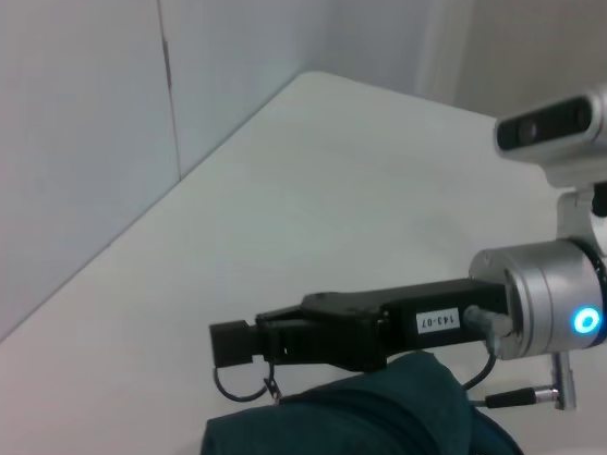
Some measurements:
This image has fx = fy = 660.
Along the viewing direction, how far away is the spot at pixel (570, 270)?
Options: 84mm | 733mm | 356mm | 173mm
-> 356mm
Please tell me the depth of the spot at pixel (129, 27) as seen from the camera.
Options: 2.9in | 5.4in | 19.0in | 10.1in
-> 19.0in
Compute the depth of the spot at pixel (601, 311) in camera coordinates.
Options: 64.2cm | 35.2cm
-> 35.2cm
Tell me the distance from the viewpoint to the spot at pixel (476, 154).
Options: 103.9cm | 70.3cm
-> 70.3cm
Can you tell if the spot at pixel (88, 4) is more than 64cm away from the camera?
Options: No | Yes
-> No
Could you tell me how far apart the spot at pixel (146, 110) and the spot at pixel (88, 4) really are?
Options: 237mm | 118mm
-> 118mm
